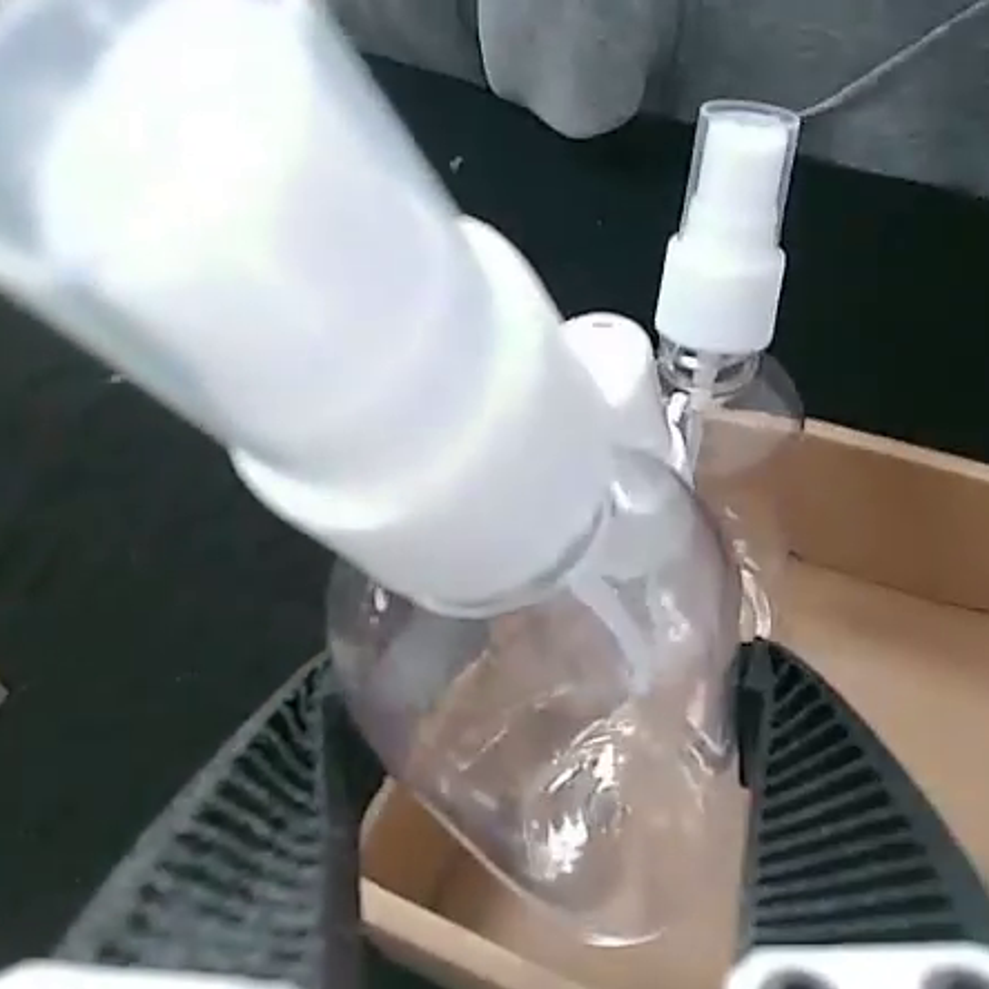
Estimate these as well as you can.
How wide is the white cap at <722, 268>, so I know how far to open the claw? (in centimetres) Answer in JSON.
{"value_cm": 1.9}

What's the overall length of the white cap at <722, 268>? (in centimetres) Answer in JSON.
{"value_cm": 4.6}

